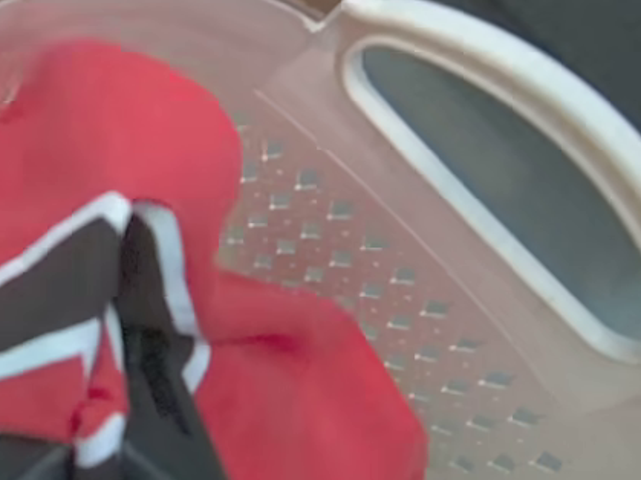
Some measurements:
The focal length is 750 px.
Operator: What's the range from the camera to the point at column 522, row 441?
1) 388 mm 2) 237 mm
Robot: 2)
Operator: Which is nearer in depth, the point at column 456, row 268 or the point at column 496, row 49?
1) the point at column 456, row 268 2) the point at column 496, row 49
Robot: 2)
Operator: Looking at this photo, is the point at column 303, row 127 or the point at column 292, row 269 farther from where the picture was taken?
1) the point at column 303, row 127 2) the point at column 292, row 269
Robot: 2)
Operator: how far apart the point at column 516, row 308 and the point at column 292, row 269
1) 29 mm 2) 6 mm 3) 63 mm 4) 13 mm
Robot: 3)
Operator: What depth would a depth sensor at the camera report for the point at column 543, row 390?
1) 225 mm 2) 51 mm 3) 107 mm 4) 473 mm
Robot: 1)
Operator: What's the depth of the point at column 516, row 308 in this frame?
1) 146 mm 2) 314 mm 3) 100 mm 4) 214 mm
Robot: 4)
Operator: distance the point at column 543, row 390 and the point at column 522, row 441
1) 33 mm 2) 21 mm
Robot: 2)
